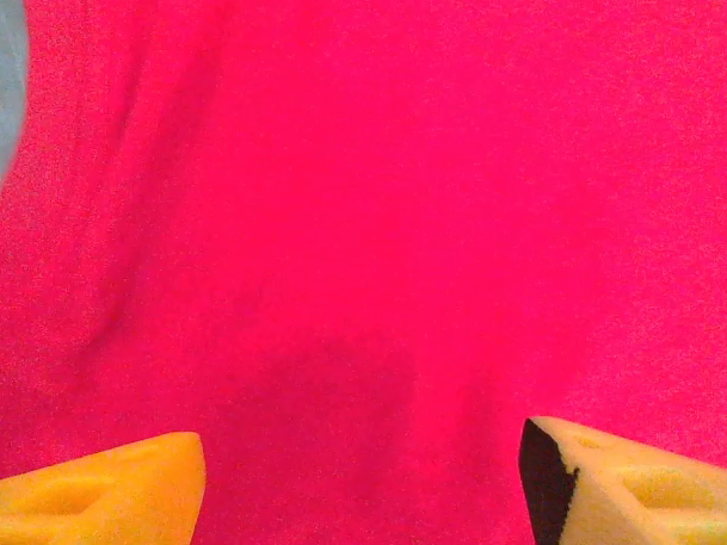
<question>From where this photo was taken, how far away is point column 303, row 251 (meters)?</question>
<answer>About 0.137 meters.</answer>
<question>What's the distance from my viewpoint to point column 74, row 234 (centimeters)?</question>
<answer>About 12.5 centimeters.</answer>
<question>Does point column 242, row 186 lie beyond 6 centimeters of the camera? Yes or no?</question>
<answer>Yes.</answer>
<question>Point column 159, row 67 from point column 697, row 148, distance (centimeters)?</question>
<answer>About 17.0 centimeters.</answer>
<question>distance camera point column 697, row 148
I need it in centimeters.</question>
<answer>About 15.5 centimeters.</answer>
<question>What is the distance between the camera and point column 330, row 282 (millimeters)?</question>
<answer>About 138 millimeters.</answer>
